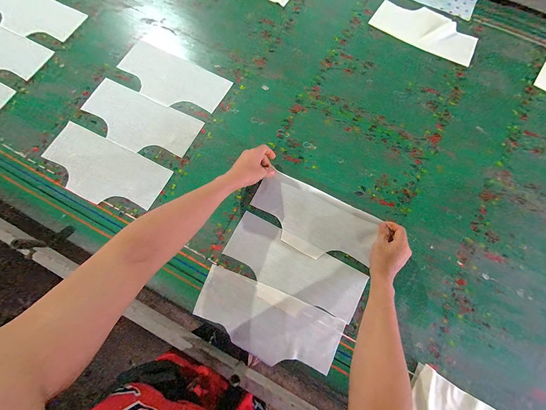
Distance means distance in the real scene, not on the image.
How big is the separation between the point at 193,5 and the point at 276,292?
34.90 inches

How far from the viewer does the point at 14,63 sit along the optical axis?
811 millimetres

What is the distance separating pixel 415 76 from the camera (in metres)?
0.685

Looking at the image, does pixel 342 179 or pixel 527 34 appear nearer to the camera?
pixel 342 179

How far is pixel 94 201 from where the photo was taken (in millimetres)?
584

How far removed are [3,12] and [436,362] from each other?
1.541 m

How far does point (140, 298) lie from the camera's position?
0.517 meters

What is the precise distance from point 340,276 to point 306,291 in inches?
3.39

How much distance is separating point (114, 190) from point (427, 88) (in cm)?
86.1

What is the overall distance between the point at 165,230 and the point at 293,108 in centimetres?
45.2

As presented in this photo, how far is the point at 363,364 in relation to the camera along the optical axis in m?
0.389

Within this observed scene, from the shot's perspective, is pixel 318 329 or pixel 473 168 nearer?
pixel 318 329

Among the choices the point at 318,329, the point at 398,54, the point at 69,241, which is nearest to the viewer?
the point at 318,329

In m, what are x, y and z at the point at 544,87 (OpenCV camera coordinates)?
(0.762, -0.330, 0.684)

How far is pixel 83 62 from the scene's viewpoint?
2.366 ft

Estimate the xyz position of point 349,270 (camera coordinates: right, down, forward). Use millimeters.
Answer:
(173, 148, 552)

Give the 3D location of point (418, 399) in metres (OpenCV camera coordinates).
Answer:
(0.278, 0.372, 0.467)

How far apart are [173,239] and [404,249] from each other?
1.440 feet

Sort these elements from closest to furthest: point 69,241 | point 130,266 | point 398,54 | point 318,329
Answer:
point 130,266, point 318,329, point 69,241, point 398,54

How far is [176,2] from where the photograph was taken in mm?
773

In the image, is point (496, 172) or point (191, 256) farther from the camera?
point (496, 172)

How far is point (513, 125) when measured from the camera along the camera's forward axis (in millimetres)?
643

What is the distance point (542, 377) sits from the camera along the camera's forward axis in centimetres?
48.4
